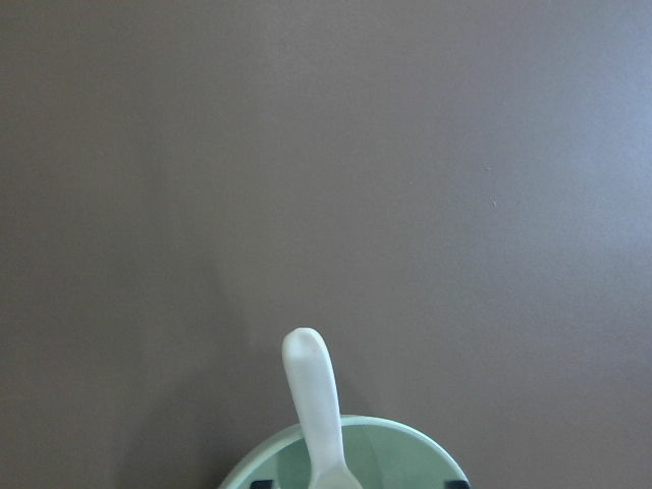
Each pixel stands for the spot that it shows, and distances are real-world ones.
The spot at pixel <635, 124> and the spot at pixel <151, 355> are 360 mm apart.
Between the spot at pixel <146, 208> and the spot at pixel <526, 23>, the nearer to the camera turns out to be the spot at pixel <146, 208>.
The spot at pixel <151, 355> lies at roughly 227 mm from the camera.
